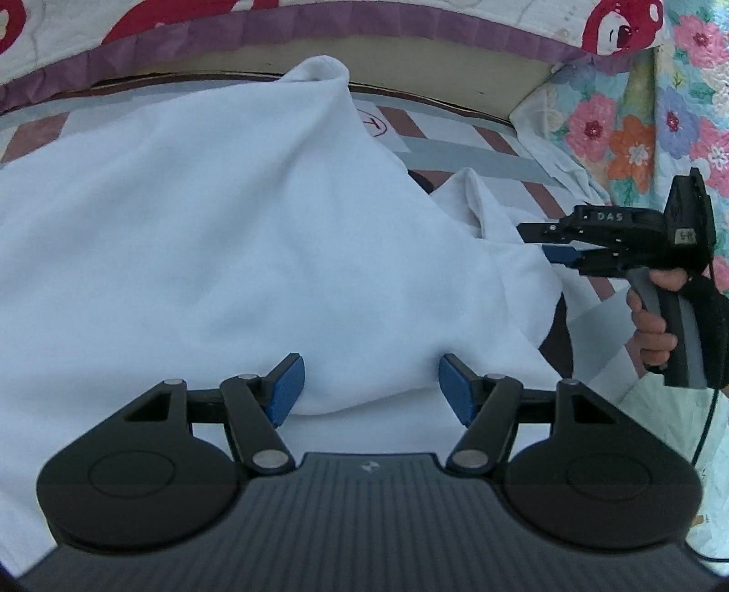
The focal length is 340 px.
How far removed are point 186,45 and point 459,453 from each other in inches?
15.51

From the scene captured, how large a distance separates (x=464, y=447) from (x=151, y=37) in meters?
0.40

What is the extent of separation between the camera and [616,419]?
63 millimetres

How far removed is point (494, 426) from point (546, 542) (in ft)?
0.12

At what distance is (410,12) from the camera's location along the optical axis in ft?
1.03

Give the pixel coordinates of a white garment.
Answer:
[218,237]

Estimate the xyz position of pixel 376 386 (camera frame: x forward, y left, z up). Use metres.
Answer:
(0.145, -0.004, -0.047)

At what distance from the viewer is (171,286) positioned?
0.14 meters

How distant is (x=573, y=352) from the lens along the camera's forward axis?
275mm

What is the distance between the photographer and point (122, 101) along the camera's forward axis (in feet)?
0.78

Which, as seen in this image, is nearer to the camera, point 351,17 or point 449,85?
point 351,17

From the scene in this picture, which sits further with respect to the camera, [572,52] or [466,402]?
[572,52]

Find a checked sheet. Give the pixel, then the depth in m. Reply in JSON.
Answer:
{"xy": [455, 154], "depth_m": 0.397}

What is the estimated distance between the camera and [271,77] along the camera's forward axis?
1.107ft

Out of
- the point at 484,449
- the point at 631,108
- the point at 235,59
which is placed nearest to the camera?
the point at 484,449

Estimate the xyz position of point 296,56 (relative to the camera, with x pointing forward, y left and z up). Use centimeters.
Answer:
(33.2, 8.4, 26.1)

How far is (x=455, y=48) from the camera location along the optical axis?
0.39 metres

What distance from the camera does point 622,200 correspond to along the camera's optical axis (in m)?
0.57

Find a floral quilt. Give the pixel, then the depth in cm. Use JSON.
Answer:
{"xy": [638, 127], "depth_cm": 52.8}

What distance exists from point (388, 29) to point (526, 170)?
0.966 ft
